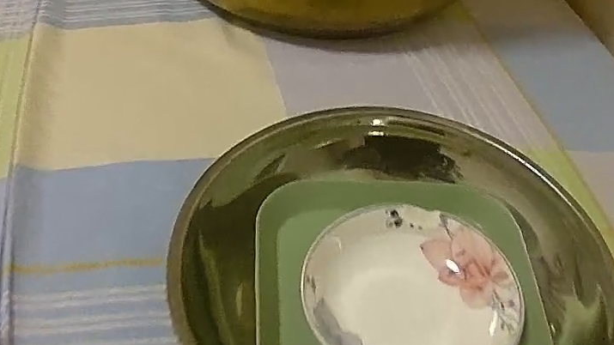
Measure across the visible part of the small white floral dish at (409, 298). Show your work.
Physical size ~ 10.5 cm
Edge pixels: (302, 283), (523, 315)
Apparent size = sqrt((523 - 302)**2 + (315 - 283)**2) = 223 px
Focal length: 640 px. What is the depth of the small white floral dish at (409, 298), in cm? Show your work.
Distance from the camera = focal length * physical size / apparent size = 640 * 10.5 / 223 = 30.1 cm
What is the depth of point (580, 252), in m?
0.316
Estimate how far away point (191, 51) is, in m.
0.419
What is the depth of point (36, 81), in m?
0.379
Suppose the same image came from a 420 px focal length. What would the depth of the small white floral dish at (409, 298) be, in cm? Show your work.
Distance from the camera = focal length * physical size / apparent size = 420 * 10.5 / 223 = 19.8 cm
